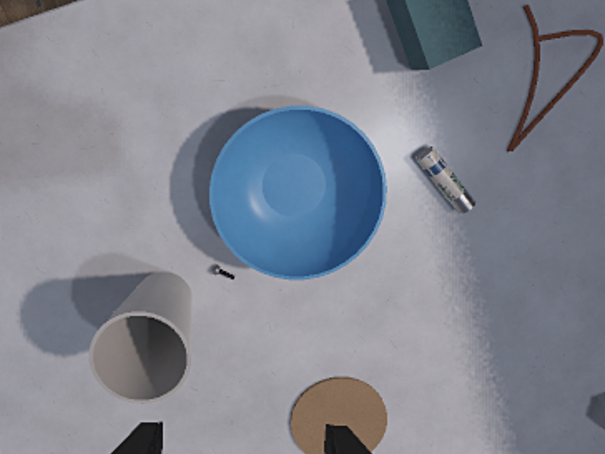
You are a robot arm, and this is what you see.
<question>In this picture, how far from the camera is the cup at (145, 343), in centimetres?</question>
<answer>approximately 45.6cm</answer>
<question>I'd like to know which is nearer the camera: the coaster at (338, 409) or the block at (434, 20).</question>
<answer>the block</answer>
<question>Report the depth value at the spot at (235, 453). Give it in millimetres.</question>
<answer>approximately 543mm</answer>
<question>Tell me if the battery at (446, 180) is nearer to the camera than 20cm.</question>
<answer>no</answer>
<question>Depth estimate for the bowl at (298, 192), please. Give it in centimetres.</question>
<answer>approximately 47.4cm</answer>
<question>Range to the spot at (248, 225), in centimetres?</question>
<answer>approximately 46.5cm</answer>
